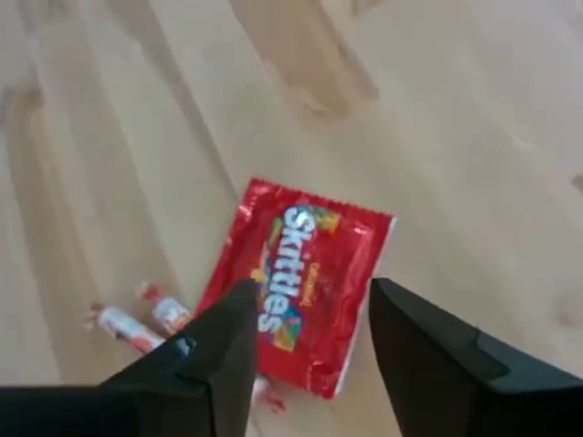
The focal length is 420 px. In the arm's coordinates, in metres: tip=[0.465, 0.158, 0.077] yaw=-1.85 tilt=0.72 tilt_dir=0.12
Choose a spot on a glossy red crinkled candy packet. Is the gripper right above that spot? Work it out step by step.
Glossy red crinkled candy packet: pixel (305, 242)
Going straight down, the gripper lands at: (368, 322)
Gap right in the image ≈ -0.025 m
Gap up in the image ≈ 0.034 m
Image right, in the arm's axes = (cos(yaw), sin(yaw)) = (cos(-1.85), sin(-1.85)) = (-0.276, -0.961)
Image up, in the arm's axes = (-sin(yaw), cos(yaw)) = (0.961, -0.276)
Move = gap right · image right + gap up · image up = -0.025 · (-0.276, -0.961) + 0.034 · (0.961, -0.276) = (0.040, 0.015) m
Target = tip + move = (0.465, 0.158) + (0.040, 0.015) = (0.505, 0.173) m
Length of the move = √(0.040² + 0.015²) = 0.043 m
Lined up (within 0.02 m)? 0.043 ≥ 0.02, so no
